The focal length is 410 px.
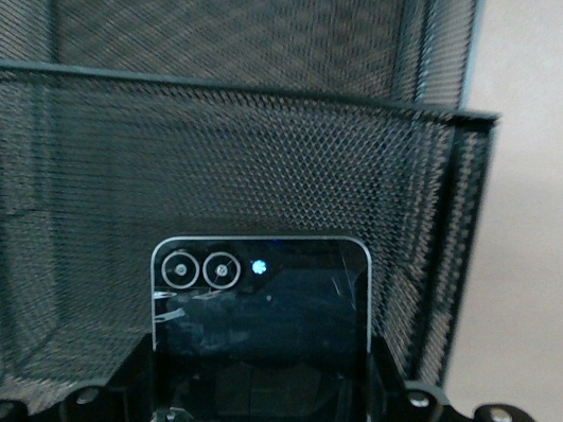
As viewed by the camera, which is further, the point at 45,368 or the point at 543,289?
the point at 543,289

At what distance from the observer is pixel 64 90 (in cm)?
28.1

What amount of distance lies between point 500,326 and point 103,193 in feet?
1.075

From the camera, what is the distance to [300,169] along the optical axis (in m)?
0.293

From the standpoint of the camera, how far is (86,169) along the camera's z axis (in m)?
0.293

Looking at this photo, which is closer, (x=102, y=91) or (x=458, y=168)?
(x=458, y=168)

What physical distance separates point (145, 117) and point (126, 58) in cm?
4.1

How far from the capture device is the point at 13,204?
0.266 m

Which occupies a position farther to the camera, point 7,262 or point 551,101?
point 551,101

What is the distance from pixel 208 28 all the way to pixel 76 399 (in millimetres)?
239

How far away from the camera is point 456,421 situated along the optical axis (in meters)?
0.106

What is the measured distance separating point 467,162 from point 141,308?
25.7 centimetres

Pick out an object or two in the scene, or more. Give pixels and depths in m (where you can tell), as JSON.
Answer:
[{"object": "small squarish black phone", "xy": [261, 301], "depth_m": 0.135}, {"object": "mesh wall", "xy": [217, 137]}]

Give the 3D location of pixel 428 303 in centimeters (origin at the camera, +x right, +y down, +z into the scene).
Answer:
(6.8, 4.3, 18.9)

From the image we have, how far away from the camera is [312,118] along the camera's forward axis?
28.5cm

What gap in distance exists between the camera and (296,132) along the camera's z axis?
0.942ft

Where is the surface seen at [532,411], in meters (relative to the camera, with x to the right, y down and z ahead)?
(0.219, 0.175, 0.350)

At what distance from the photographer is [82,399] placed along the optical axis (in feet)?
0.367
